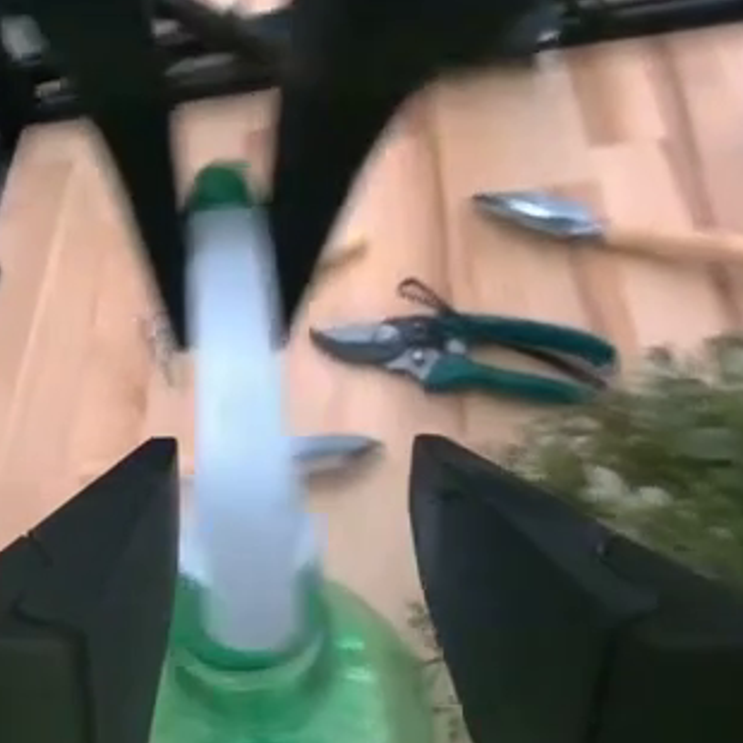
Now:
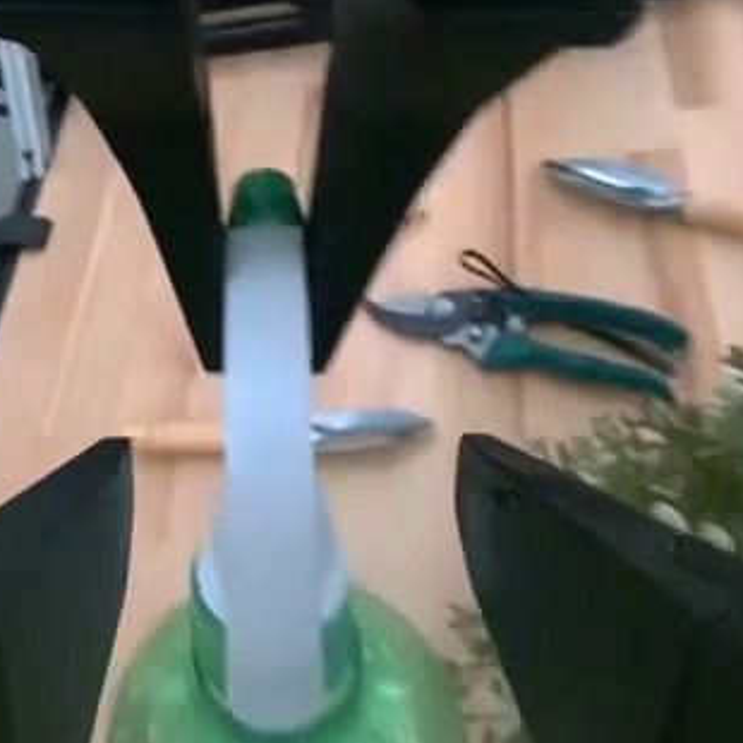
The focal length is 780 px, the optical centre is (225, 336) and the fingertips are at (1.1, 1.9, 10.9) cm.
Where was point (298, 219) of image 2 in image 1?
[259, 200]
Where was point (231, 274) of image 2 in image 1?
[194, 254]
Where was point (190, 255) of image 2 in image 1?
[157, 236]
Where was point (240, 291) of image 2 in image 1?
[205, 268]
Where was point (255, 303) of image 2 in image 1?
[220, 278]
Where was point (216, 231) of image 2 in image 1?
[176, 218]
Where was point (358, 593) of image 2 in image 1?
[328, 580]
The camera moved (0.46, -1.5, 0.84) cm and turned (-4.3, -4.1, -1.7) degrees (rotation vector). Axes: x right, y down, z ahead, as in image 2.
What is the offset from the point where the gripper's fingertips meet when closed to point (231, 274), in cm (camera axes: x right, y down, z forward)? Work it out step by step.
Same point in image 1: (194, 254)
Lens distortion: small
Without the rotation = (194, 254) rotated by (4.3, 4.1, 1.7) degrees = (253, 194)
Disparity in y = 194 - 274 = -80 px
Pixels from centre = 194 - 336 = -142 px
Depth = (focal length · move down - pixels from centre · move ahead) / disparity = (780 · (-1.5) - (-142) · 0.84) / (-80) = (-1170 - (-119.28)) / (-80) = -1050.72 / (-80) = 13.1 cm
Right of the camera = (x - centre x) · depth / focal length = (231 - 225) · 13.1 / 780 = 0.1 cm
Down from the camera = (y - centre y) · depth / focal length = (274 - 336) · 13.1 / 780 = -1.0 cm
From the fingertips = (right, down, depth) - fingertips = (0.1, -1.0, 13.1) - (1.1, 1.9, 10.9) = (-1.0, -2.9, 2.2) cm
Would closing now pinch that exact spot? no
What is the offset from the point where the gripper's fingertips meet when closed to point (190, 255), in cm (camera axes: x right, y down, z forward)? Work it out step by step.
Same point in image 1: (157, 236)
Lens distortion: small
Without the rotation = (157, 236) rotated by (4.3, 4.1, 1.7) degrees = (216, 175)
Disparity in y = 175 - 255 = -80 px
Pixels from centre = 175 - 336 = -161 px
Depth = (focal length · move down - pixels from centre · move ahead) / disparity = (780 · (-1.5) - (-161) · 0.84) / (-80) = (-1170 - (-135.24)) / (-80) = -1034.76 / (-80) = 12.9 cm
Right of the camera = (x - centre x) · depth / focal length = (190 - 225) · 12.9 / 780 = -0.6 cm
Down from the camera = (y - centre y) · depth / focal length = (255 - 336) · 12.9 / 780 = -1.3 cm
From the fingertips = (right, down, depth) - fingertips = (-0.6, -1.3, 12.9) - (1.1, 1.9, 10.9) = (-1.7, -3.2, 2.0) cm
Would closing now pinch that exact spot? no
